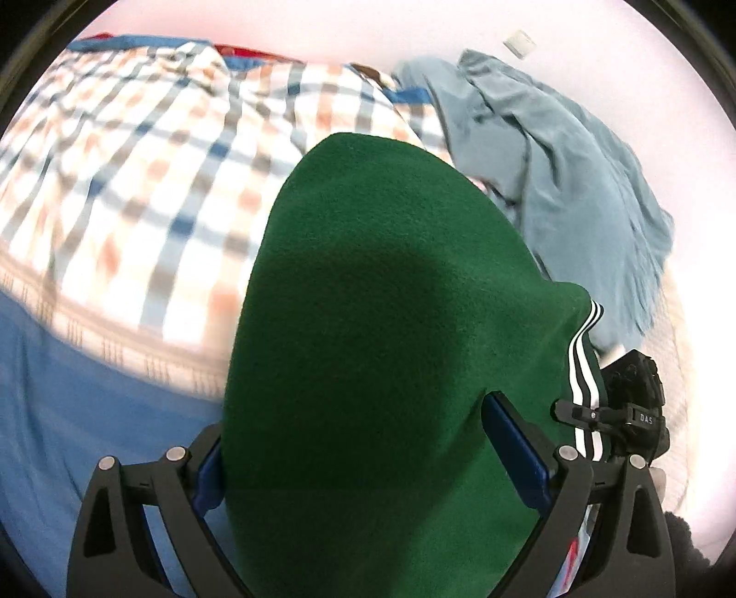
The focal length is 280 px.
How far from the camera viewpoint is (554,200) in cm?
39.9

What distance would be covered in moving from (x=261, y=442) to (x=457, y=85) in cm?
65.7

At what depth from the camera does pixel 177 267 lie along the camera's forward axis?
229mm

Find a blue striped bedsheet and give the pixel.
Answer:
(69, 414)

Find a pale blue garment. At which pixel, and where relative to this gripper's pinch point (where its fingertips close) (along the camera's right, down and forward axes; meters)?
(552, 152), offset (0.333, -0.327, 0.243)

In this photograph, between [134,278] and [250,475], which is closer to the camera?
[250,475]

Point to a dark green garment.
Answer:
[382, 350]

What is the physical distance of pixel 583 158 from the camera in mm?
340

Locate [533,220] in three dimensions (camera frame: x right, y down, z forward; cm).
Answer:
(29.5, -16.6, 42.7)

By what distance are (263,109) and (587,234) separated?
0.584 m

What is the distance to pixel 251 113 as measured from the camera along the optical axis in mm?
325

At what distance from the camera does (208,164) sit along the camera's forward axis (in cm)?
27.9

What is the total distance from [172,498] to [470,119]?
0.625m

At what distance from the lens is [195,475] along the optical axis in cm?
5.8

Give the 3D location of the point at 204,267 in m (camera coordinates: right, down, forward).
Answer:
(-0.165, -0.046, 0.246)

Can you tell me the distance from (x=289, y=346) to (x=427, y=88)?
58.5 cm

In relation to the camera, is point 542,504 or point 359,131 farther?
point 359,131

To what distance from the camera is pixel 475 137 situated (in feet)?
1.416

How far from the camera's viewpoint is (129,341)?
0.594ft

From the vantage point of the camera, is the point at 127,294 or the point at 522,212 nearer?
the point at 127,294

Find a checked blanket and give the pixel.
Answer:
(138, 161)
